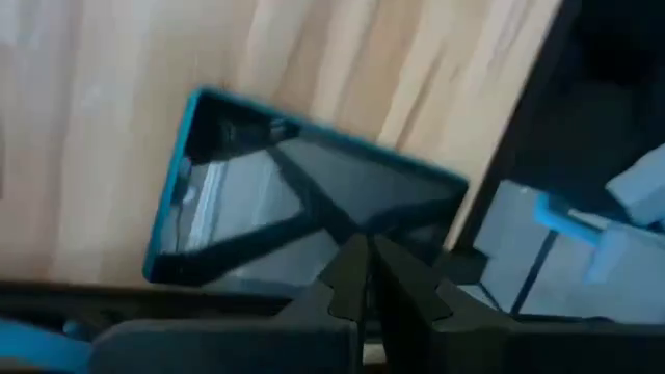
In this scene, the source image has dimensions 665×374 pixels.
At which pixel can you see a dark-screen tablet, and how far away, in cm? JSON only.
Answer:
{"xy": [301, 197], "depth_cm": 21.2}

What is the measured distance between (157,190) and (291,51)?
0.339 ft

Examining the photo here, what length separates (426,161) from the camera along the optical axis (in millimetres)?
237

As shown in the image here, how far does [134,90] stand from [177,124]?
0.024 metres

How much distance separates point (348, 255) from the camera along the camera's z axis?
0.283ft

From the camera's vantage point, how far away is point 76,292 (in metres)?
0.173

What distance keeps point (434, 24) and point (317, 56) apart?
77 mm

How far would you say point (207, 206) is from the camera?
0.192 meters

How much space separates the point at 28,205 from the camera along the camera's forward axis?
160 millimetres

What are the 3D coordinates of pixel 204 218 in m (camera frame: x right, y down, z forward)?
(-0.075, 0.017, 0.194)

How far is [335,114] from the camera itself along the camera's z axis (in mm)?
201

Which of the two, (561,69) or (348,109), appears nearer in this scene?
(348,109)

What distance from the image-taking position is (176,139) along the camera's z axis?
0.174m

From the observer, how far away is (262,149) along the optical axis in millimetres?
192

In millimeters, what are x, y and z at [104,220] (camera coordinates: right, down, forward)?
(-121, 16, 175)

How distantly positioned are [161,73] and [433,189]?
0.614 ft

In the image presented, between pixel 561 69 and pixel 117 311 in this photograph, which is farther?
pixel 561 69
